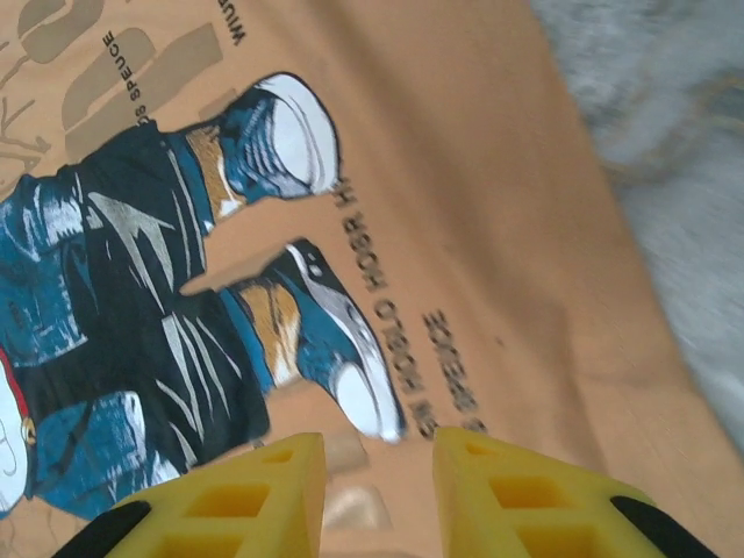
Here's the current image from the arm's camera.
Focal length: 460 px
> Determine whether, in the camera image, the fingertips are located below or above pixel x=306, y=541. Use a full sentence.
In the camera image, the fingertips are above pixel x=306, y=541.
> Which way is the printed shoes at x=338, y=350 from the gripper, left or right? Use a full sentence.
To grasp the printed shoes at x=338, y=350, the jaws have to slide left.
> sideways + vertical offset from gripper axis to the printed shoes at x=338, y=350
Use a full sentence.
In the gripper's own frame, pointing the fingers straight at the printed shoes at x=338, y=350 calls for a shift of 0.014 meters left and 0.026 meters down.
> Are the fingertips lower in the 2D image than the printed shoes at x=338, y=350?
Yes.
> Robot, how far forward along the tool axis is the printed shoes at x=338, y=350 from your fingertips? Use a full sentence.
Only counting the approach direction, the printed shoes at x=338, y=350 is forward of the fingertip plane by 0.075 meters.
